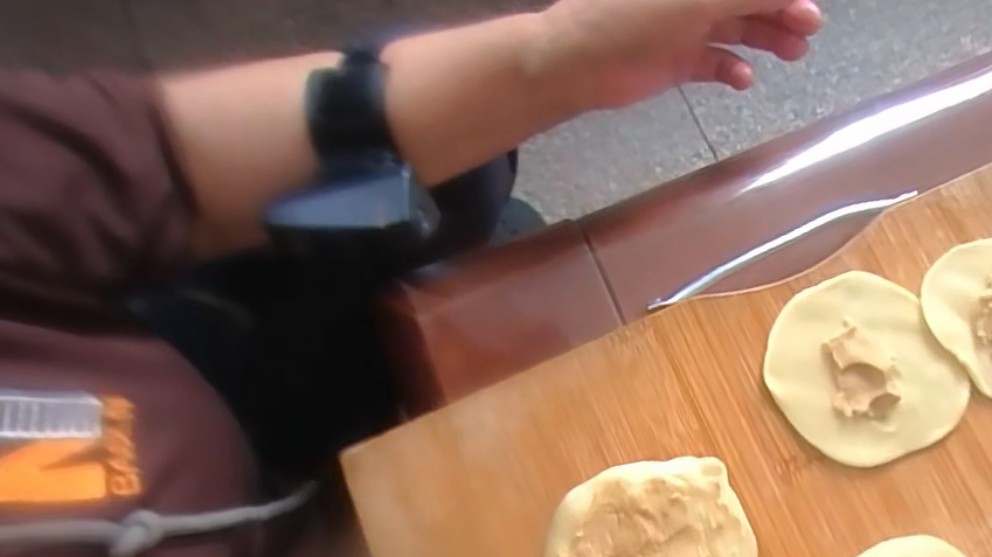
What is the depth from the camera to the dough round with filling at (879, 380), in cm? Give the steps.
Edge pixels: (806, 288), (912, 453)
Actual size across the view ~ 8.6 cm
Size in the image = sqrt((912 - 806)**2 + (453 - 288)**2) = 196 px
Focal length ~ 680 px
Distance = focal length * actual size / size in the image = 680 * 8.6 / 196 = 29.8 cm
